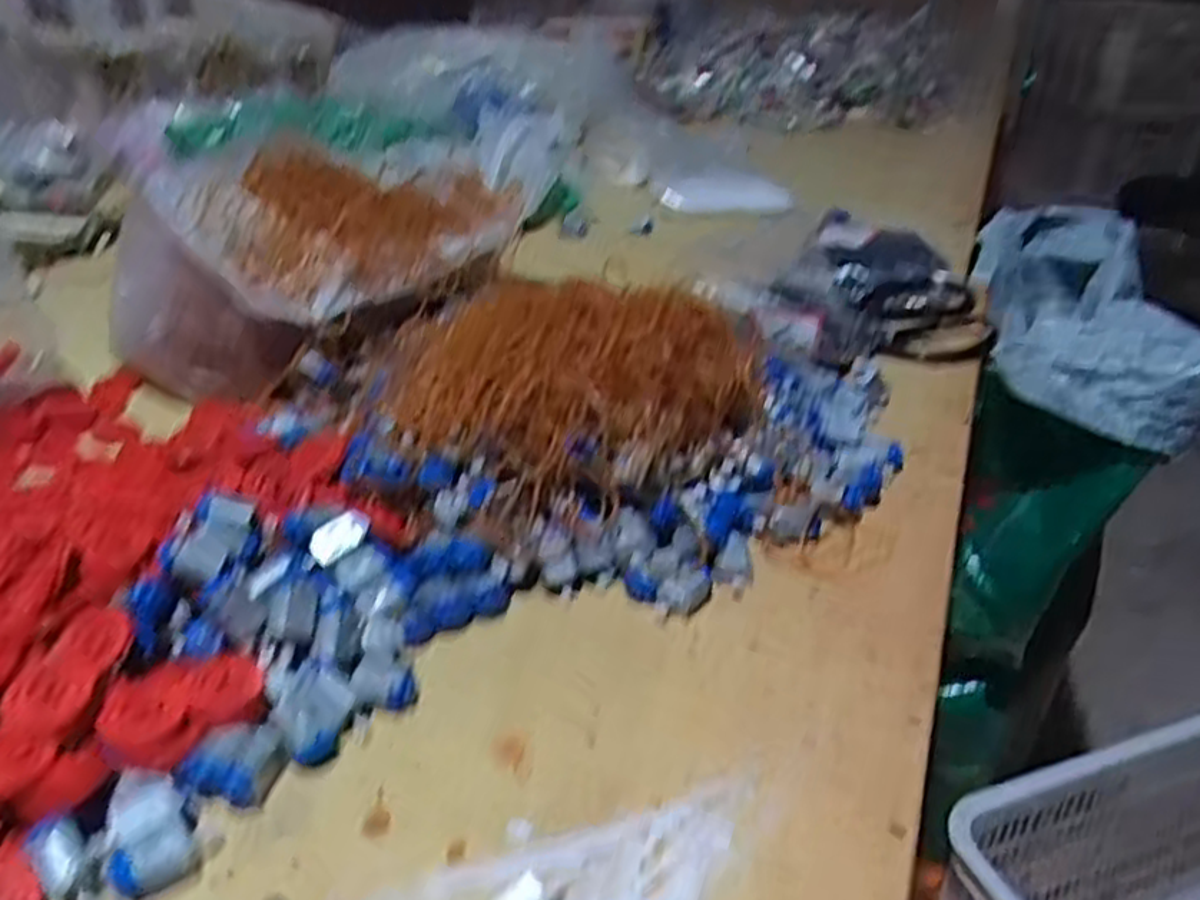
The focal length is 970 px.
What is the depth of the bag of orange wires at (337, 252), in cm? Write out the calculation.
Opposite edges: (100, 135), (520, 195)
Physical span ≈ 30.3 cm
Apparent span = √((520 − 100)² + (195 − 135)²) = 424 px
Distance from the camera = focal length × physical span / apparent span = 970 × 30.3 / 424 = 69.3 cm
